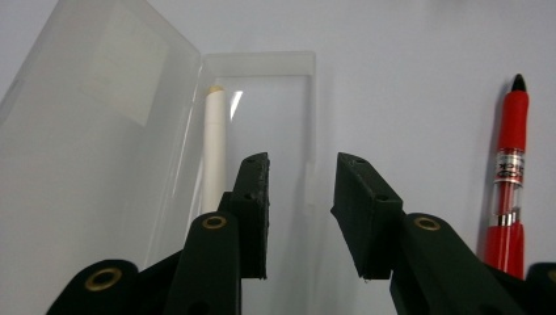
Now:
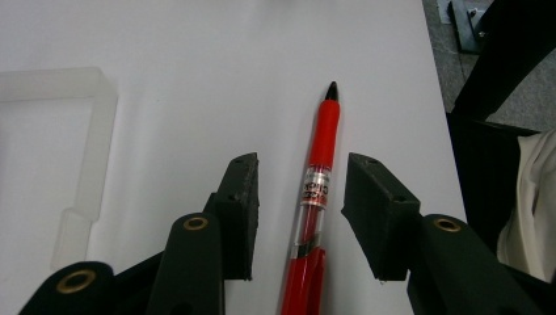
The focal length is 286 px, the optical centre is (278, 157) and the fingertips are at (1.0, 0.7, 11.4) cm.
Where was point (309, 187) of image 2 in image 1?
[506, 167]
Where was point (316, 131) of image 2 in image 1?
[503, 120]
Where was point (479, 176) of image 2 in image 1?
out of view
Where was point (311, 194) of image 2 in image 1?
[508, 174]
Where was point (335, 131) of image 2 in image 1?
[525, 120]
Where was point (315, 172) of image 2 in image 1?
[509, 155]
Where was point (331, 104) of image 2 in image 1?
[520, 95]
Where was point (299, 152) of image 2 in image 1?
[483, 139]
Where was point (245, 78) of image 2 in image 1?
[425, 67]
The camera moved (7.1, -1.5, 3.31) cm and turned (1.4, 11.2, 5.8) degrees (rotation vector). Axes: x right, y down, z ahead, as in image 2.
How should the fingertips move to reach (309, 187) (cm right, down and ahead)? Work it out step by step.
In image 1: (506, 167)
Lens distortion: small
With the camera's turn undone = (506, 167) rotated by (-1.4, -11.2, -5.8) degrees = (426, 155)
Parallax in x = 426 − 309 = 117 px
Pixels from centre = 426 − 278 = 148 px
Depth = (focal length × move right − pixels from centre × move ahead) ÷ parallax = (286 × 7.1 − 148 × 3.31) ÷ 117 = (2030.6 − 489.88) ÷ 117 = 1540.72 ÷ 117 = 13.2 cm
Right of the camera = (x − centre x) × depth ÷ focal length = (309 − 278) × 13.2 ÷ 286 = 1.4 cm
Down from the camera = (y − centre y) × depth ÷ focal length = (187 − 157) × 13.2 ÷ 286 = 1.4 cm
Offset = (right, down, depth) − fingertips = (1.4, 1.4, 13.2) − (1.0, 0.7, 11.4) = (0.4, 0.7, 1.8) cm
Between the fingers? no
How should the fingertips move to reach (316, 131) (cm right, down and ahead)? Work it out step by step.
In image 1: (503, 120)
Lens distortion: small
With the camera's turn undone = (503, 120) rotated by (-1.4, -11.2, -5.8) degrees = (419, 114)
Parallax in x = 419 − 316 = 103 px
Pixels from centre = 419 − 278 = 141 px
Depth = (focal length × move right − pixels from centre × move ahead) ÷ parallax = (286 × 7.1 − 141 × 3.31) ÷ 103 = (2030.6 − 466.71) ÷ 103 = 1563.89 ÷ 103 = 15.2 cm
Right of the camera = (x − centre x) × depth ÷ focal length = (316 − 278) × 15.2 ÷ 286 = 2.0 cm
Down from the camera = (y − centre y) × depth ÷ focal length = (131 − 157) × 15.2 ÷ 286 = -1.4 cm
Offset = (right, down, depth) − fingertips = (2.0, -1.4, 15.2) − (1.0, 0.7, 11.4) = (1.0, -2.1, 3.8) cm
Between the fingers? no
